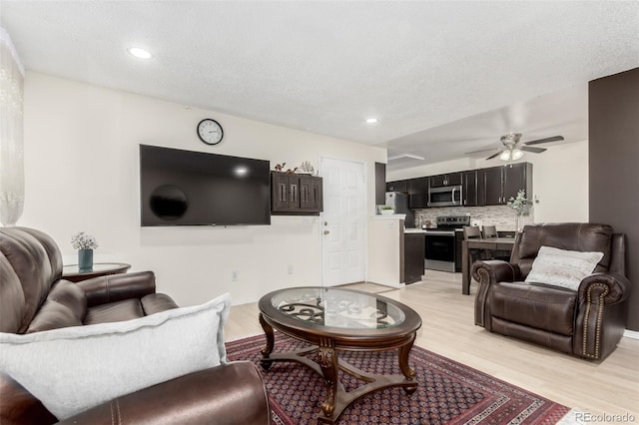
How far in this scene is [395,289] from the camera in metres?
4.60

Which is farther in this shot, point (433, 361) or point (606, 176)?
point (606, 176)

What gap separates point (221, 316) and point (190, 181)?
2762mm

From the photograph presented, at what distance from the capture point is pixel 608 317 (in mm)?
2229

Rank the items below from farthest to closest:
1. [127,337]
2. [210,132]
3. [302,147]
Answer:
[302,147]
[210,132]
[127,337]

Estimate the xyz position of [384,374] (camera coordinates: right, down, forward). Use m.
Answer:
(0.44, 1.09, 2.03)

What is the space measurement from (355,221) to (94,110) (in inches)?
146

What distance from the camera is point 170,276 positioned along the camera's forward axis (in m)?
3.30

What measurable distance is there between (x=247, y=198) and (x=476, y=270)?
2.63 meters

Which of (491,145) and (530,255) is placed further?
(491,145)

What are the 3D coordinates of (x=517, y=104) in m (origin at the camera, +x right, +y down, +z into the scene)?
(2.30, -1.26, 3.50)

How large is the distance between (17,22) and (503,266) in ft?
13.9

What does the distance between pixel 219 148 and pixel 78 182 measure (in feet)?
4.71

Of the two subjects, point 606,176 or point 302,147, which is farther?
point 302,147

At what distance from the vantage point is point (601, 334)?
2.15 m

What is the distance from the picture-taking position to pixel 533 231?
3.11 metres

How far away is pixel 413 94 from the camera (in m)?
3.18

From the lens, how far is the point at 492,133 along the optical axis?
477 centimetres

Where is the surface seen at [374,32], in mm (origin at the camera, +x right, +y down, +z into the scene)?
(394, -1281, 2145)

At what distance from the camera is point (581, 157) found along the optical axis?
5.31 meters

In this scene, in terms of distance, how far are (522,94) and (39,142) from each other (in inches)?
184

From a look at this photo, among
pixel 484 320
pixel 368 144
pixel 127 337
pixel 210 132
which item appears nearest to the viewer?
pixel 127 337

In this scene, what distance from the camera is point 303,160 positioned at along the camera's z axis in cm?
441
